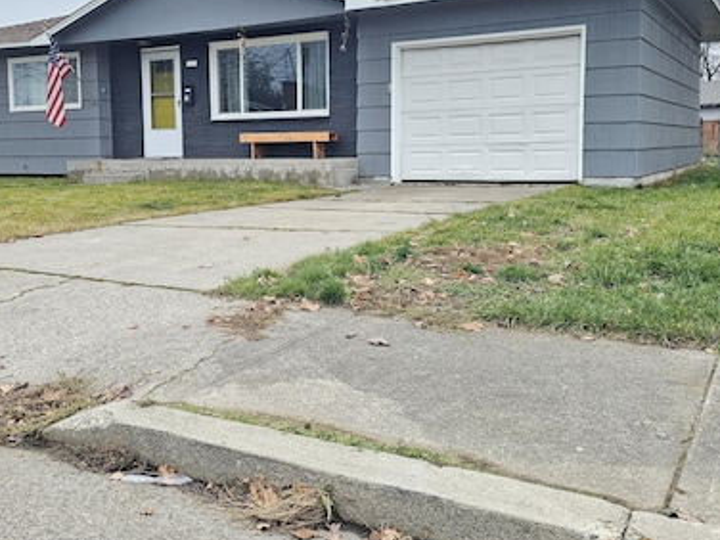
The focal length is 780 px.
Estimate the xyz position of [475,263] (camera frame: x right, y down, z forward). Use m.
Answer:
(0.71, -0.05, 4.98)

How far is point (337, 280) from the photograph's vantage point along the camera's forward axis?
453 cm

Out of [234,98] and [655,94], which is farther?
[234,98]

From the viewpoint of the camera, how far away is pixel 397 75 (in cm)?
1163

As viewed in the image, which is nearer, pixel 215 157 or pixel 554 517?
pixel 554 517

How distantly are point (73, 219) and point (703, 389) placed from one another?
21.0 ft

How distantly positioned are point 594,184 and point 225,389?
27.9 ft

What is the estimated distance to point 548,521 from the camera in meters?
2.12

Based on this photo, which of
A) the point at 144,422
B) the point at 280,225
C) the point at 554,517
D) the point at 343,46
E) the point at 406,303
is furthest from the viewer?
the point at 343,46

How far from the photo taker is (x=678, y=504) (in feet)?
7.32

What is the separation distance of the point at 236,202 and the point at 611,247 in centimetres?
517

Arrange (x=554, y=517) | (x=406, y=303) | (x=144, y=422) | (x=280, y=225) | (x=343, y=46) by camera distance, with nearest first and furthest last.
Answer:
(x=554, y=517)
(x=144, y=422)
(x=406, y=303)
(x=280, y=225)
(x=343, y=46)

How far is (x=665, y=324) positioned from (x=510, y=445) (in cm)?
144

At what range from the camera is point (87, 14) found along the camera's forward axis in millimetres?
13486

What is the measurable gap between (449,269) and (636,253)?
1.15 m

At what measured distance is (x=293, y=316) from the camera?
13.5 ft

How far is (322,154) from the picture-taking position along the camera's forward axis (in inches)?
500

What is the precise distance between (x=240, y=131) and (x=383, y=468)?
464 inches

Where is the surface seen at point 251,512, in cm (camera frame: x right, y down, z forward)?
(-33, 71, 237)

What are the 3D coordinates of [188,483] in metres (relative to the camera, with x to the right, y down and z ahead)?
(-0.56, 0.69, 2.58)

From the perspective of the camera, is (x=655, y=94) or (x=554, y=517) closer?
(x=554, y=517)

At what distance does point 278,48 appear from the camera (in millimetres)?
13078

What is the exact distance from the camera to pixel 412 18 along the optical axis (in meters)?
11.4
